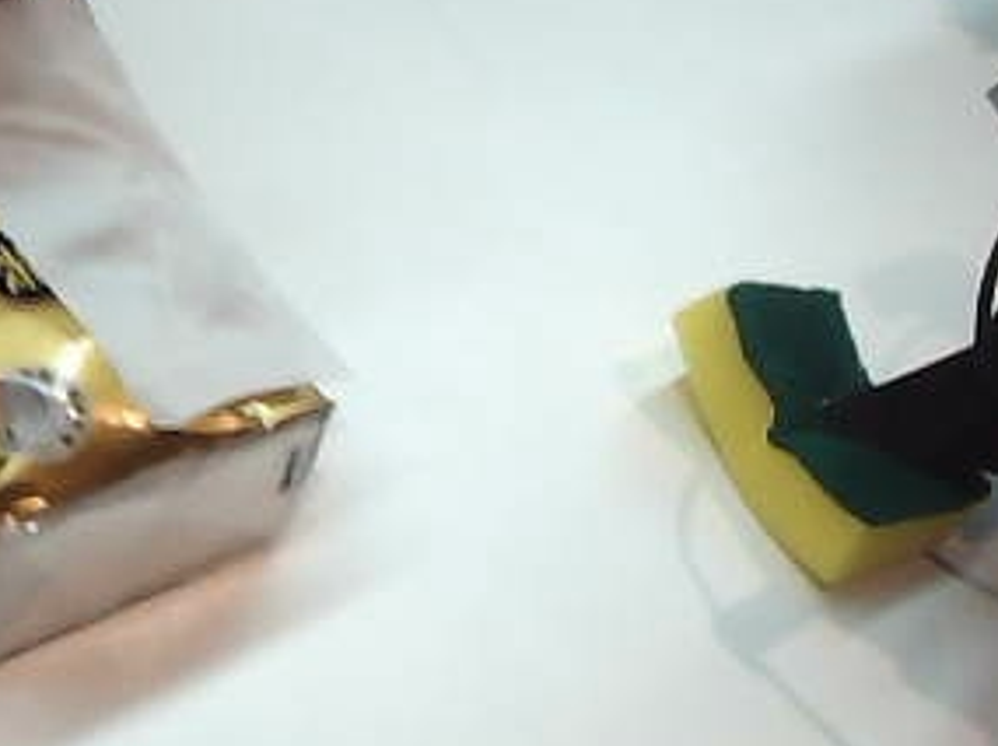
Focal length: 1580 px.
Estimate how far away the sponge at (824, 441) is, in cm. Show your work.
Actual size ≈ 10.6 cm
Endpoints: (710, 294), (912, 554)
Apparent size = √((912 - 710)² + (554 - 294)²) = 329 px
Distance = focal length × actual size / apparent size = 1580 × 10.6 / 329 = 50.9 cm
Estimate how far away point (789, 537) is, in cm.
49.9
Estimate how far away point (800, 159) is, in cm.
65.6
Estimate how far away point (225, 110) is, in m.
0.537
